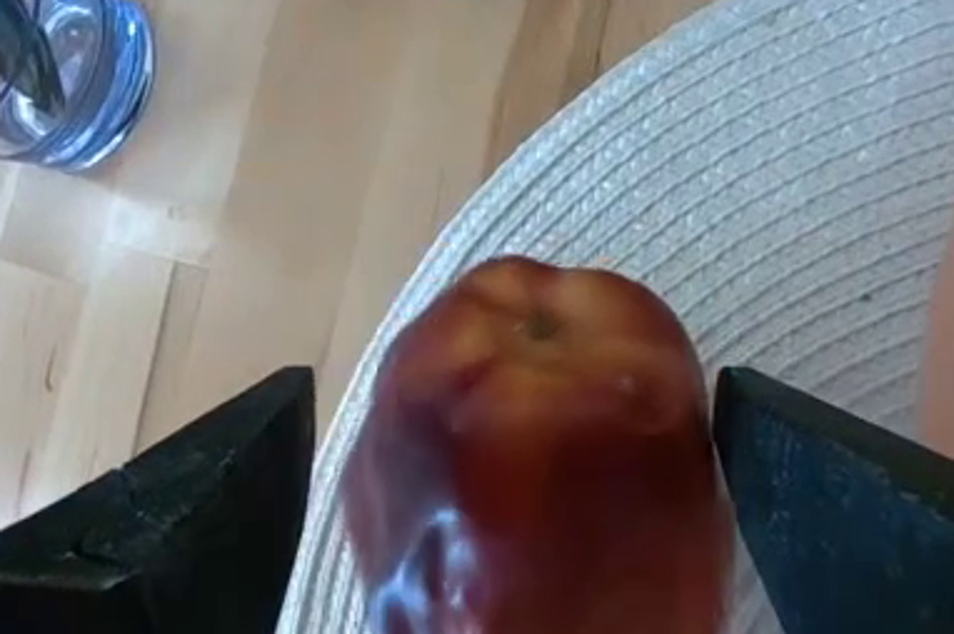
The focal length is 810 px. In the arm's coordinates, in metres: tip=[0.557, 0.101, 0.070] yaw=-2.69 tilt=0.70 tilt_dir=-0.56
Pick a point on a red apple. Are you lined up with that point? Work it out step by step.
Red apple: pixel (543, 475)
Where the gripper would land if lowered straight down: (518, 400)
Offset right in the picture ≈ 0.006 m
Offset up in the picture ≈ -0.010 m
Picture right, in the arm's axes = (cos(yaw), sin(yaw)) = (cos(-2.69), sin(-2.69)) = (-0.900, -0.436)
Picture up, in the arm's axes = (-sin(yaw), cos(yaw)) = (0.436, -0.900)
Move = offset right × picture right + offset up × picture up = 0.006 × (-0.900, -0.436) + (-0.010) × (0.436, -0.900) = (-0.010, 0.006) m
New position = tip + move = (0.557, 0.101) + (-0.010, 0.006) = (0.547, 0.107) m
Length of the move = √((-0.010)² + 0.006²) = 0.012 m
Lined up (within 0.02 m)? 0.012 < 0.02, so yes
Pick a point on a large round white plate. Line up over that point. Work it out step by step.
Large round white plate: pixel (812, 103)
Where the gripper would land if lowered straight down: (518, 400)
Offset right in the picture ≈ 0.043 m
Offset up in the picture ≈ 0.060 m
Picture right, in the arm's axes = (cos(yaw), sin(yaw)) = (cos(-2.69), sin(-2.69)) = (-0.900, -0.436)
Picture up, in the arm's axes = (-sin(yaw), cos(yaw)) = (0.436, -0.900)
Move = offset right × picture right + offset up × picture up = 0.043 × (-0.900, -0.436) + 0.060 × (0.436, -0.900) = (-0.013, -0.073) m
New position = tip + move = (0.557, 0.101) + (-0.013, -0.073) = (0.544, 0.028) m
Length of the move = √((-0.013)² + (-0.073)²) = 0.074 m
Lined up before the move (within 0.02 m)? 0.074 ≥ 0.02, so no
